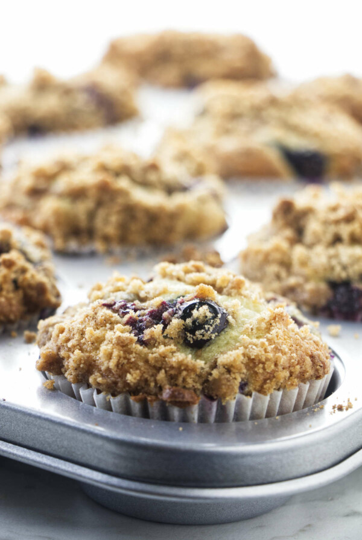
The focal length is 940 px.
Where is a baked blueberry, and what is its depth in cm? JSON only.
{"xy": [202, 322], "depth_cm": 20.7}
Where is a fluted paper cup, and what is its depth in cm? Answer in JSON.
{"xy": [204, 405], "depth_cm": 19.9}
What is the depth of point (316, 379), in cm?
21.0
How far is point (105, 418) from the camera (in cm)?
19.9
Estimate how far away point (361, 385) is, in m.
0.217
